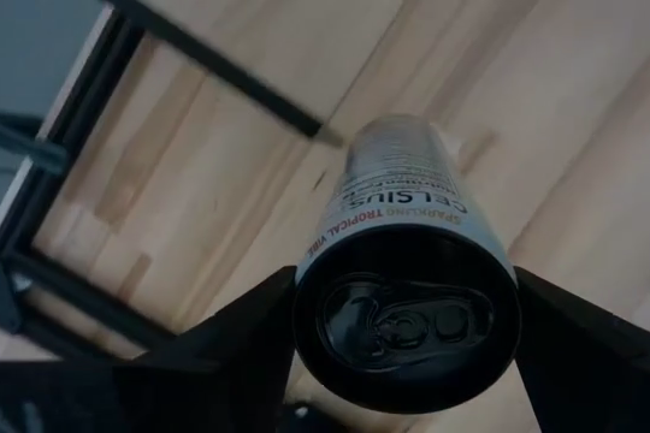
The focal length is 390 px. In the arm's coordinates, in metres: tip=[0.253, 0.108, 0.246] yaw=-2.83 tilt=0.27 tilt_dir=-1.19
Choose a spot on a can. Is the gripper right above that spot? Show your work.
Can: pixel (406, 308)
Where the gripper would land: (401, 287)
Offset right in the image ≈ -0.001 m
Offset up in the image ≈ 0.001 m
Image right, in the arm's axes = (cos(yaw), sin(yaw)) = (cos(-2.83), sin(-2.83)) = (-0.952, -0.307)
Image up, in the arm's axes = (-sin(yaw), cos(yaw)) = (0.307, -0.952)
Move = offset right * image right + offset up * image up = -0.001 * (-0.952, -0.307) + 0.001 * (0.307, -0.952) = (0.001, -0.001) m
New position = tip + move = (0.253, 0.108) + (0.001, -0.001) = (0.254, 0.107) m
Length of the move = sqrt(0.001^2 + (-0.001)^2) = 0.001 m
Lined up (within 0.02 m)? 0.001 < 0.02, so yes
